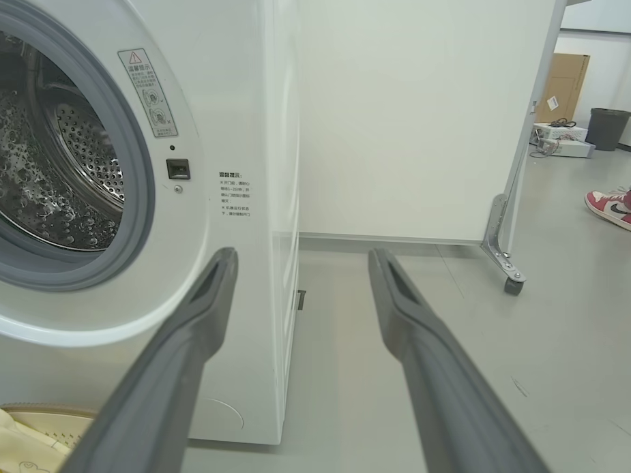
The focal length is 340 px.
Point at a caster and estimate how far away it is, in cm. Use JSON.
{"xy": [512, 286], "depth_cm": 92.7}
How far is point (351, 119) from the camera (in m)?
0.90
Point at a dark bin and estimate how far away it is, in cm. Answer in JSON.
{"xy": [609, 119], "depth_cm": 228.8}
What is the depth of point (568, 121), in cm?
262.4
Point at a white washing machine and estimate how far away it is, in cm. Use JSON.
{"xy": [76, 110], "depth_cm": 63.6}
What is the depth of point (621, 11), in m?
2.28
